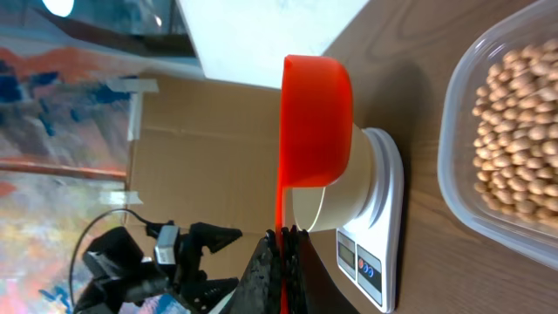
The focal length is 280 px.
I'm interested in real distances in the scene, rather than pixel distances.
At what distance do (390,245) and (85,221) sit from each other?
46.54 inches

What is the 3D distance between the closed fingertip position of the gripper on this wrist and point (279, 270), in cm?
2.1

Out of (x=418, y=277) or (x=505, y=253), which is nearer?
(x=505, y=253)

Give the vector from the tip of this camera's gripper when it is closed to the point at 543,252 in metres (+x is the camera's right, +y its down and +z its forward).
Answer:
(0.113, 0.006, 0.024)

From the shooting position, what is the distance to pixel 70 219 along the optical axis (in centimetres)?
109.4

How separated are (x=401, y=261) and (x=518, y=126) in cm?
22.1

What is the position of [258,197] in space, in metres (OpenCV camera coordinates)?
(-0.073, 0.173, 1.166)

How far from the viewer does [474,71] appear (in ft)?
0.553

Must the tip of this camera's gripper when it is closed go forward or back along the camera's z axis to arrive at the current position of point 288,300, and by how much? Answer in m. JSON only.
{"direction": "back", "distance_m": 0.032}

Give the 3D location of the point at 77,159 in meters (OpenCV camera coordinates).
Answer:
(-0.781, 0.014, 1.100)

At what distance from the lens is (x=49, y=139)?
109.5 cm

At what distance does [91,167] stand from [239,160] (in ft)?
1.901

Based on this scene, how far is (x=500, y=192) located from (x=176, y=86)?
3.748 feet

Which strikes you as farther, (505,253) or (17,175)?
(17,175)

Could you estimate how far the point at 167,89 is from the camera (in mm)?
1124

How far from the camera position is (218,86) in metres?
1.144

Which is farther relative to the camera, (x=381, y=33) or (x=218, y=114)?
(x=218, y=114)

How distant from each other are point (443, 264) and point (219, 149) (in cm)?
97.0

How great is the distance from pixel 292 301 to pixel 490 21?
0.294 meters

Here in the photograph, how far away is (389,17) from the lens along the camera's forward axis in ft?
1.357

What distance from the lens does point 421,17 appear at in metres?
0.337

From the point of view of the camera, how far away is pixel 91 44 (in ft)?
3.628

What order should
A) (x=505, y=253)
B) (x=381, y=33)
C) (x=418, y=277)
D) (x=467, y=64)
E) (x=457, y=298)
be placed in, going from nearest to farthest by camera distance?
(x=467, y=64) → (x=505, y=253) → (x=457, y=298) → (x=418, y=277) → (x=381, y=33)

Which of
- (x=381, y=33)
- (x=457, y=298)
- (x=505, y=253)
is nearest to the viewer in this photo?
(x=505, y=253)

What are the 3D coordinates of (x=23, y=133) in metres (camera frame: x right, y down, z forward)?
(-0.984, -0.084, 1.088)

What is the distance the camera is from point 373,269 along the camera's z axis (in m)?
0.347

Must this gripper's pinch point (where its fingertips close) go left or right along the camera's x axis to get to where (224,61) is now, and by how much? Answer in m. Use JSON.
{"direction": "left", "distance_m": 0.168}
